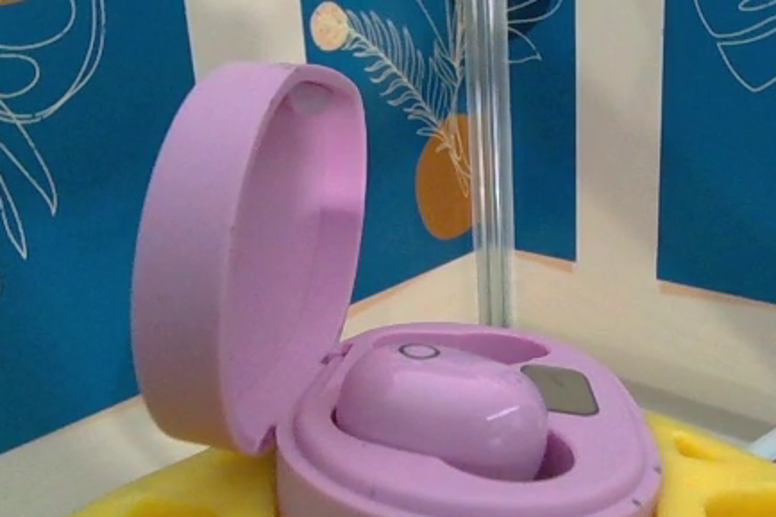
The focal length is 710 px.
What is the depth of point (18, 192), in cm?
53.0
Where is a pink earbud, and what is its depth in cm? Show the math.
Location: (460, 406)
Opposite edges: (347, 375), (547, 436)
Apparent span = √((547 − 347)² + (436 − 375)²) = 209 px
True span ≈ 2.0 cm
Depth = focal length × true span / apparent span = 710 × 2.0 / 209 = 6.8 cm
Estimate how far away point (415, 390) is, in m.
0.065
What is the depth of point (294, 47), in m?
0.702
